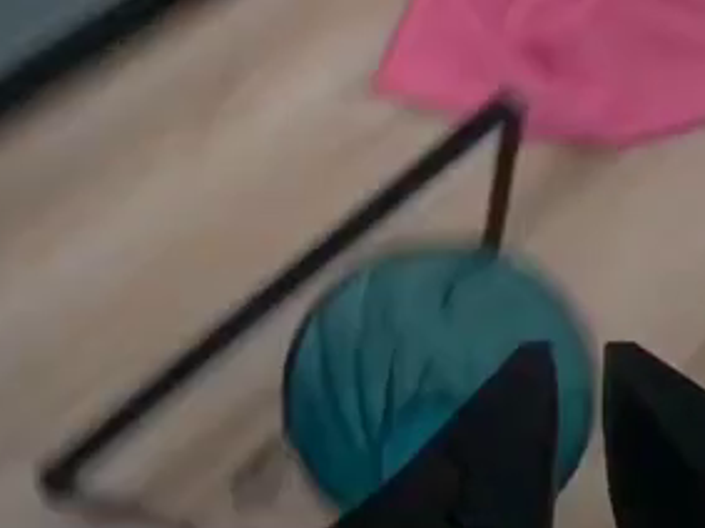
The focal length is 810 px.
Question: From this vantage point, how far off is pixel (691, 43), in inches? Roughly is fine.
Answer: Approximately 20 inches.

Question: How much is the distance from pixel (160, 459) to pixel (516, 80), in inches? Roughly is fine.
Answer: I get 12 inches.

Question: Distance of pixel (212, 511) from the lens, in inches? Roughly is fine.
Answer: It's 17 inches away.

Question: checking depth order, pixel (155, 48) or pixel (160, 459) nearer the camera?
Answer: It looks like pixel (160, 459) is nearer.

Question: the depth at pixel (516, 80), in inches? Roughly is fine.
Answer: 19 inches, roughly.

